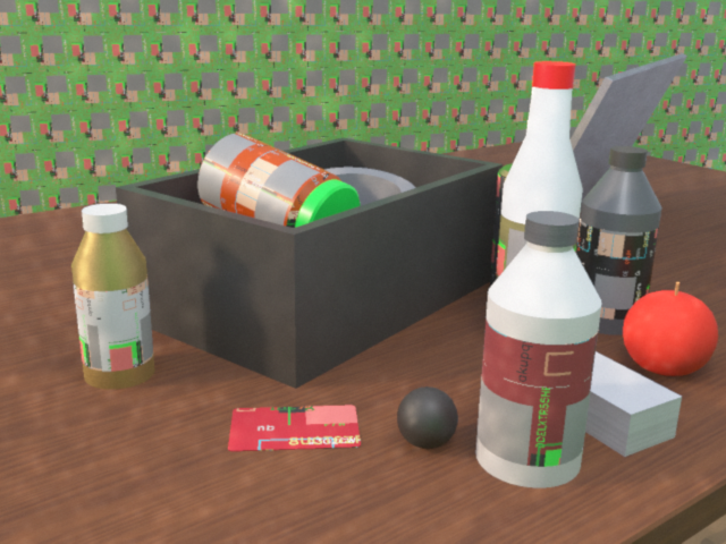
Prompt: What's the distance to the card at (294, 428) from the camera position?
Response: Around 54.4 cm

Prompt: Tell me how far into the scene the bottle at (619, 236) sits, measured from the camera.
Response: Around 67.0 cm

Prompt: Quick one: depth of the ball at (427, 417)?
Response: Around 50.5 cm

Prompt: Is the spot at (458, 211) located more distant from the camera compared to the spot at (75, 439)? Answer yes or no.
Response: Yes

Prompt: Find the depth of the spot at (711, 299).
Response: Around 78.2 cm

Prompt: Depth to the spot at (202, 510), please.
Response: Around 46.1 cm

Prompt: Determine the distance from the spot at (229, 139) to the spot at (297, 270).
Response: Around 16.1 cm

